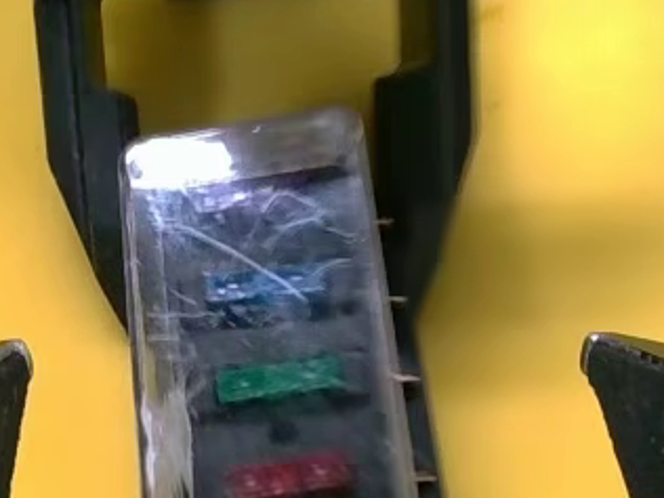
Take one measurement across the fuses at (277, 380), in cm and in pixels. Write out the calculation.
True size: about 1.9 cm
Edges: (218, 389), (339, 372)
Size in pixels = sqrt((339 - 218)^2 + (389 - 372)^2) = 122 px
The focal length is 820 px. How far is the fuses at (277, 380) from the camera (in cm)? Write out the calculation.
Depth = focal length * true size / size in pixels = 820 * 1.9 / 122 = 12.8 cm
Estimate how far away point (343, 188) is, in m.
0.134
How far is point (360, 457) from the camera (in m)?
0.126
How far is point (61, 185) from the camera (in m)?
0.155
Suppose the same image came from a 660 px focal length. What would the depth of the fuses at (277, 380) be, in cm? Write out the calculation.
Depth = focal length * true size / size in pixels = 660 * 1.9 / 122 = 10.3 cm
